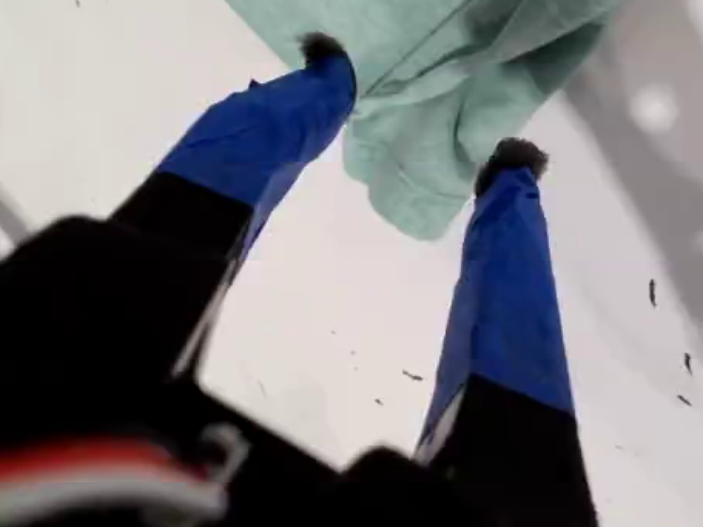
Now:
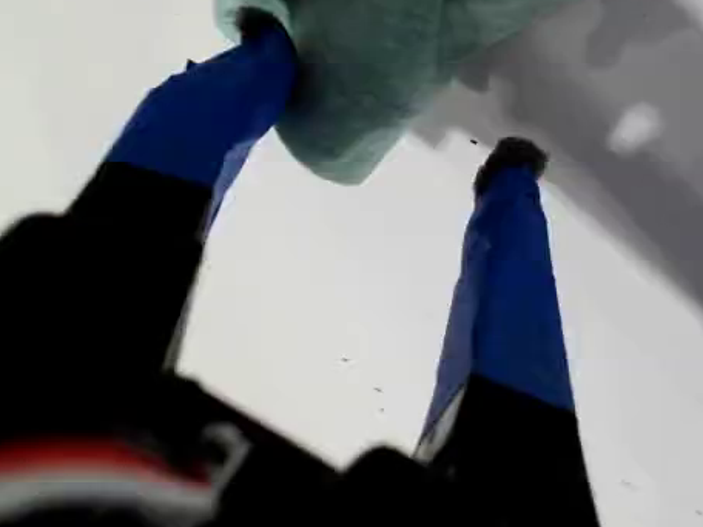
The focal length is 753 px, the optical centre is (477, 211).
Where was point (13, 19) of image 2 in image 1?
[177, 90]
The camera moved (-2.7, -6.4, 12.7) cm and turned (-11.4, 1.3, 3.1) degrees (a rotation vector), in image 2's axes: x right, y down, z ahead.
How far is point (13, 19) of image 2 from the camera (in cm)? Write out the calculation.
Match in image 1: (177, 90)
Lens distortion: small
Without the rotation = (177, 90) rotated by (11.4, -1.3, -3.1) degrees = (130, -55)
Parallax in x = 130 − 13 = 117 px
Pixels from centre = 130 − 477 = -347 px
Depth = (focal length × move right − pixels from centre × move ahead) / parallax = (753 × (-2.7) − (-347) × 12.7) / 117 = (-2033.1 − (-4406.9)) / 117 = 2373.8 / 117 = 20.3 cm
